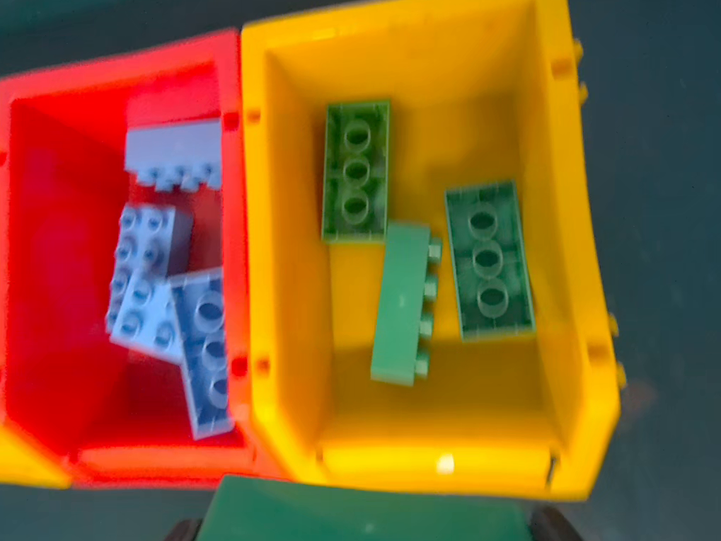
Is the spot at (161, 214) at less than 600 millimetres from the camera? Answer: Yes
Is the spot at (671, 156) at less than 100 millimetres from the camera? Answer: No
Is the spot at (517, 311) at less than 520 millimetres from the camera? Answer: Yes
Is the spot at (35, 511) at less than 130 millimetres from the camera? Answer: No
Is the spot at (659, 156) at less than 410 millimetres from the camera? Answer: Yes
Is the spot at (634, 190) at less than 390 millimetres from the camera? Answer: Yes
